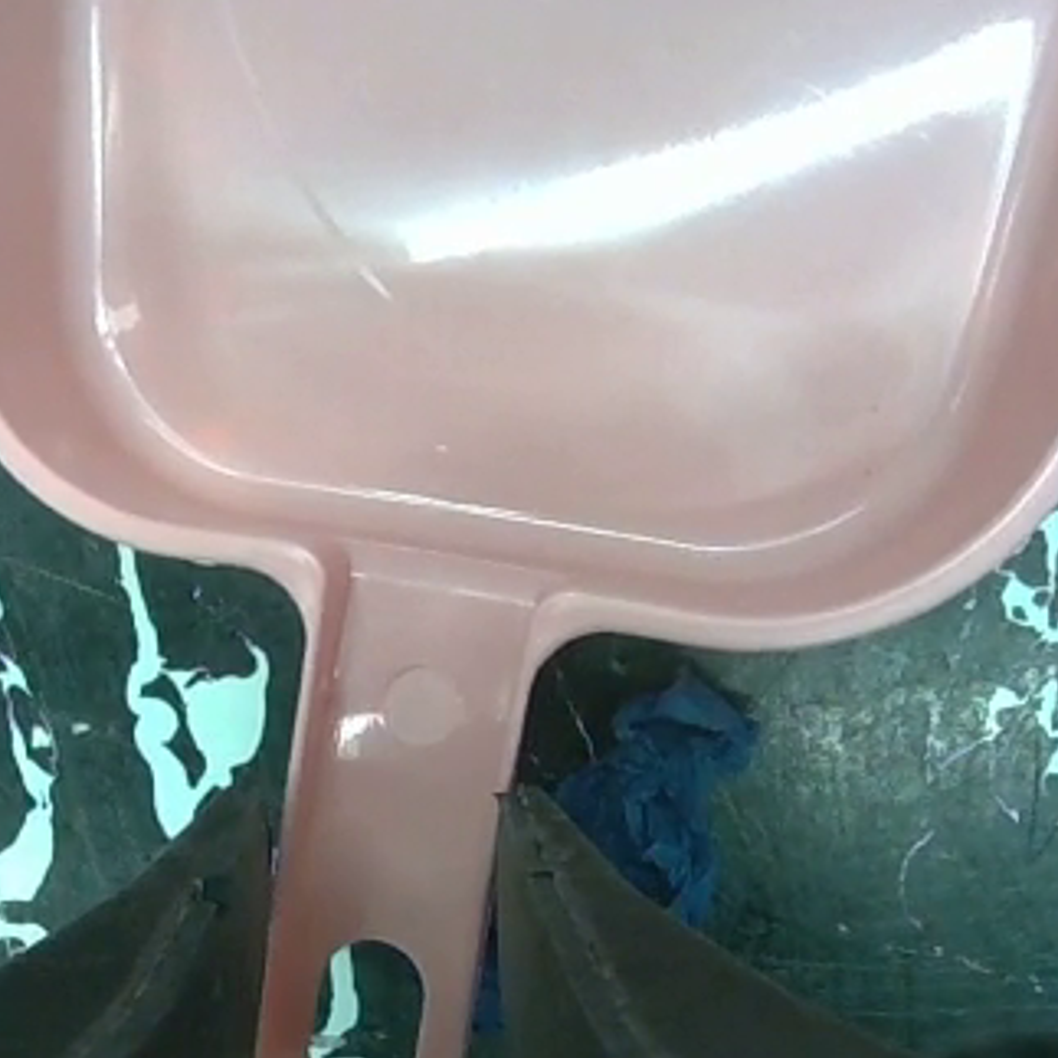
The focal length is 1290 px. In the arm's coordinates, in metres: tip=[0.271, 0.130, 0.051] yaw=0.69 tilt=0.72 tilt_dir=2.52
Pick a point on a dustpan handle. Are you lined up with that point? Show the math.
Dustpan handle: pixel (417, 653)
Going straight down, the gripper lands at: (382, 822)
Gap right in the image: about 0.004 m
Gap up in the image: about 0.020 m
Image right, in the arm's axes = (cos(yaw), sin(yaw)) = (cos(0.69), sin(0.69)) = (0.771, 0.637)
Image up, in the arm's axes = (-sin(yaw), cos(yaw)) = (-0.637, 0.771)
Move = gap right * image right + gap up * image up = 0.004 * (0.771, 0.637) + 0.020 * (-0.637, 0.771) = (-0.010, 0.018) m
New position = tip + move = (0.271, 0.130) + (-0.010, 0.018) = (0.261, 0.148) m
Length of the move = sqrt((-0.010)^2 + 0.018^2) = 0.021 m
Lined up (within 0.02 m)? 0.021 >= 0.02, so no
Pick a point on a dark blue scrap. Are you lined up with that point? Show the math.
Dark blue scrap: pixel (637, 800)
Going straight down, the gripper lands at: (382, 822)
Gap right in the image: about 0.028 m
Gap up in the image: about -0.002 m
Image right, in the arm's axes = (cos(yaw), sin(yaw)) = (cos(0.69), sin(0.69)) = (0.771, 0.637)
Image up, in the arm's axes = (-sin(yaw), cos(yaw)) = (-0.637, 0.771)
Move = gap right * image right + gap up * image up = 0.028 * (0.771, 0.637) + (-0.002) * (-0.637, 0.771) = (0.023, 0.016) m
New position = tip + move = (0.271, 0.130) + (0.023, 0.016) = (0.294, 0.146) m
Length of the move = sqrt(0.023^2 + 0.016^2) = 0.028 m
Lined up (within 0.02 m)? 0.028 >= 0.02, so no
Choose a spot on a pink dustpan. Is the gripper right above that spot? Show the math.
Pink dustpan: pixel (519, 253)
Going straight down, the gripper lands at: (382, 822)
Gap right in the image: about 0.011 m
Gap up in the image: about 0.068 m
Image right, in the arm's axes = (cos(yaw), sin(yaw)) = (cos(0.69), sin(0.69)) = (0.771, 0.637)
Image up, in the arm's axes = (-sin(yaw), cos(yaw)) = (-0.637, 0.771)
Move = gap right * image right + gap up * image up = 0.011 * (0.771, 0.637) + 0.068 * (-0.637, 0.771) = (-0.035, 0.059) m
New position = tip + move = (0.271, 0.130) + (-0.035, 0.059) = (0.236, 0.189) m
Length of the move = sqrt((-0.035)^2 + 0.059^2) = 0.069 m
Lined up (within 0.02 m)? 0.069 >= 0.02, so no
